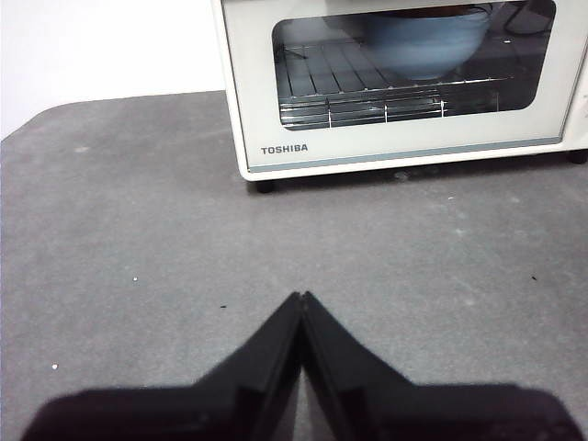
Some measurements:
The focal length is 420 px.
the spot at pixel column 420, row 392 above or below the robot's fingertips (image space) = Below.
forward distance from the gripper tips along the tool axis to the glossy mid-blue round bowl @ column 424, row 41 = 25.7cm.
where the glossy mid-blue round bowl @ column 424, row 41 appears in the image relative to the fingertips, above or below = Above.
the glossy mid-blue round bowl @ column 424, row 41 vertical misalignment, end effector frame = Up 8.8cm.
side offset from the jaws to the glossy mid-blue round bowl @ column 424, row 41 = Right 9.7cm.
